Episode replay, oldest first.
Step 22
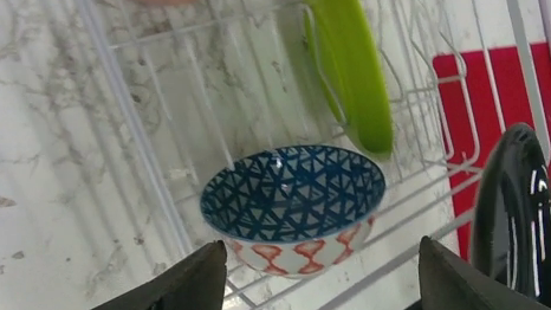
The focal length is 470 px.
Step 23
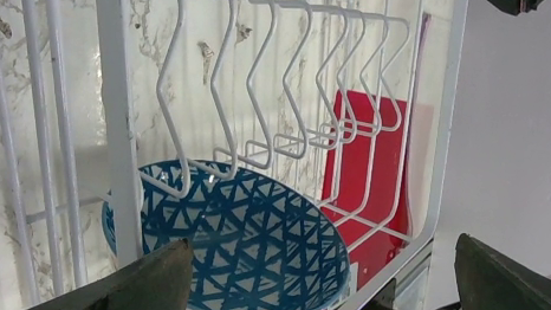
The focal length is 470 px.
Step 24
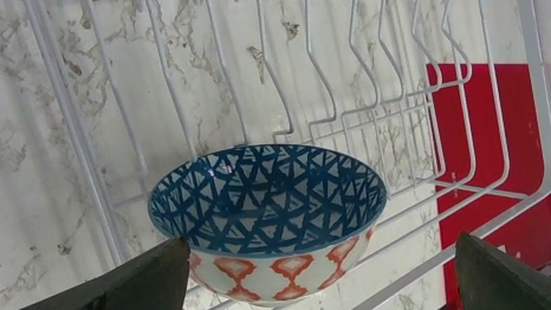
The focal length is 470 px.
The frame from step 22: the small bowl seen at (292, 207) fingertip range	19.8 cm
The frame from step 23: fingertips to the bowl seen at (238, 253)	12.8 cm
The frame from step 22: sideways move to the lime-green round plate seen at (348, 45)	1.4 cm to the right
